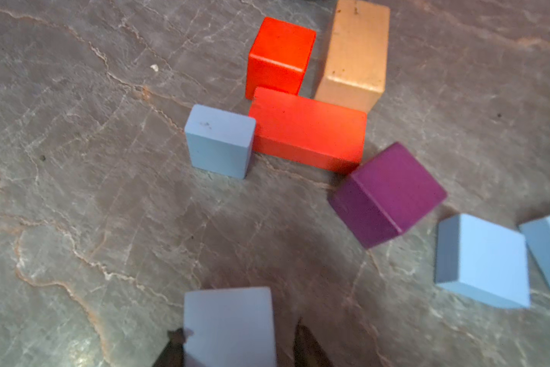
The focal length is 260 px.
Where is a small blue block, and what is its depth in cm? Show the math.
Location: (219, 140)
Endpoints: (185, 133), (251, 149)
Size in the image = √((251 − 185)² + (149 − 133)²) = 68 px
Real size ≈ 2.9 cm
Depth = focal length × real size / size in the image = 260 × 2.9 / 68 = 11.1 cm
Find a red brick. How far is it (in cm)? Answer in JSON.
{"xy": [308, 133], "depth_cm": 12.8}
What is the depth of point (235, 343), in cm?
8.1
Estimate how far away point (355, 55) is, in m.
0.128
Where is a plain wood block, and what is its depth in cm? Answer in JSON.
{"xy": [352, 53], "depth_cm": 12.9}
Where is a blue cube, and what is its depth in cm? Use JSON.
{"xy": [229, 343], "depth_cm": 8.1}
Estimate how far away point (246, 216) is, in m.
0.128
